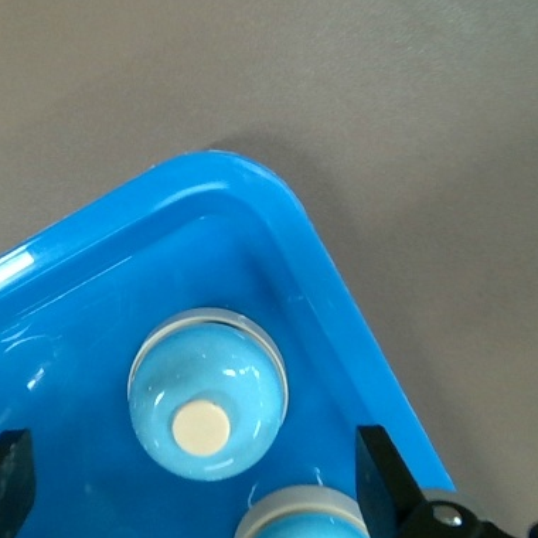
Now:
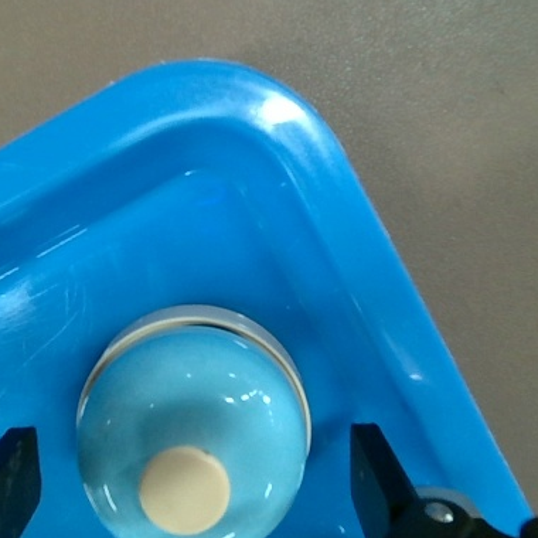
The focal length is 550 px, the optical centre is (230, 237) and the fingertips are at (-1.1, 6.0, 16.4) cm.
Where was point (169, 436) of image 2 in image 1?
[190, 395]
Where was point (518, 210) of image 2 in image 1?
[437, 240]
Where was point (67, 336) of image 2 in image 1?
[119, 328]
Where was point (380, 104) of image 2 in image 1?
[337, 167]
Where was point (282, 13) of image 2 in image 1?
[265, 104]
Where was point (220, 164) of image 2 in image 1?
[223, 214]
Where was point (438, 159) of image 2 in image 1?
[379, 205]
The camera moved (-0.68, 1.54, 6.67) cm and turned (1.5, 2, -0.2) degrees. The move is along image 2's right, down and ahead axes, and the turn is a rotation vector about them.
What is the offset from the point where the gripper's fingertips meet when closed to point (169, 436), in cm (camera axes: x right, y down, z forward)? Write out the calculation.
Same point in image 1: (190, 395)
Lens distortion: small
Without the rotation = (190, 395) rotated by (-1.5, -2, 0.2) degrees = (170, 411)
Parallax in y = 411 - 436 = -25 px
Pixels from centre = 411 - 237 = 174 px
Depth = (focal length · move down - pixels from centre · move ahead) / parallax = (550 · 1.54 - 174 · 6.67) / (-25) = (847 - 1160.58) / (-25) = -313.58 / (-25) = 12.5 cm
Right of the camera = (x - centre x) · depth / focal length = (169 - 230) · 12.5 / 550 = -1.4 cm
Down from the camera = (y - centre y) · depth / focal length = (436 - 237) · 12.5 / 550 = 4.5 cm
From the fingertips = (right, down, depth) - fingertips = (-1.4, 4.5, 12.5) - (-1.1, 6.0, 16.4) = (-0.3, -1.5, -3.9) cm
Between the fingers? no
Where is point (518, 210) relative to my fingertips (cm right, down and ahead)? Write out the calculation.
Same point in image 1: (437, 240)
Lens distortion: small
Without the rotation = (437, 240) rotated by (-1.5, -2, 0.2) degrees = (415, 255)
Parallax in x = 415 - 518 = -103 px
Pixels from centre = 415 - 230 = 185 px
Depth = (focal length · move right - pixels from centre · move ahead) / parallax = (550 · (-0.68) - 185 · 6.67) / (-103) = (-374 - 1233.95) / (-103) = -1607.95 / (-103) = 15.6 cm
Right of the camera = (x - centre x) · depth / focal length = (518 - 230) · 15.6 / 550 = 8.2 cm
Down from the camera = (y - centre y) · depth / focal length = (210 - 237) · 15.6 / 550 = -0.8 cm
From the fingertips = (right, down, depth) - fingertips = (8.2, -0.8, 15.6) - (-1.1, 6.0, 16.4) = (9.3, -6.8, -0.8) cm
Between the fingers? no
